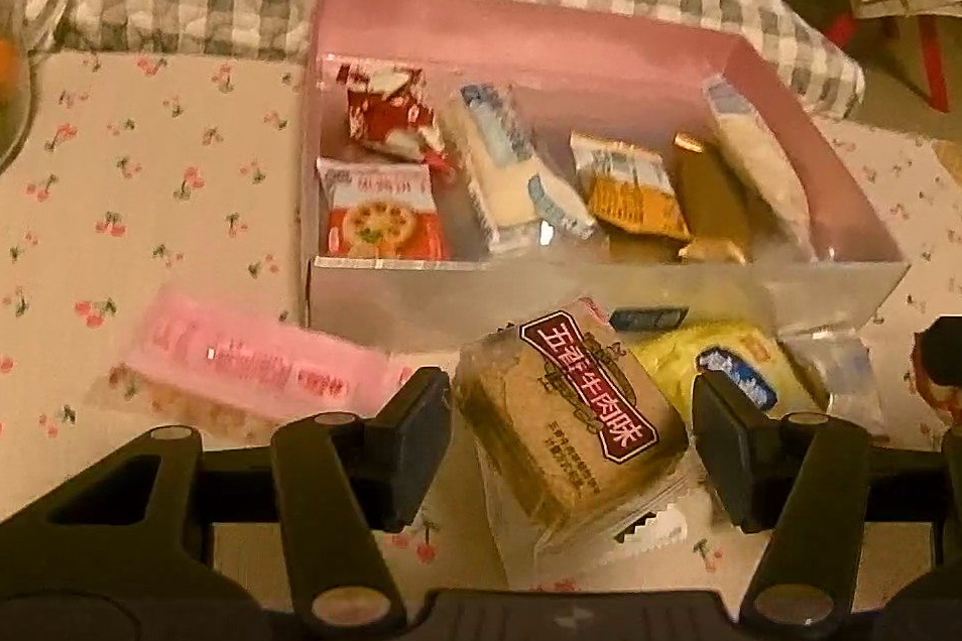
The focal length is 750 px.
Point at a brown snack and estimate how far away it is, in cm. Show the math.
Pixel: (568, 415)
Edges: (492, 465), (638, 362)
Span in pixels = √((638 − 492)² + (465 − 362)²) = 179 px
True span ≈ 3.6 cm
Depth = focal length × true span ÷ span in pixels = 750 × 3.6 ÷ 179 = 15.1 cm
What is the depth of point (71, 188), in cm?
27.7
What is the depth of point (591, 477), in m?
0.13
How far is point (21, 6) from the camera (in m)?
0.31
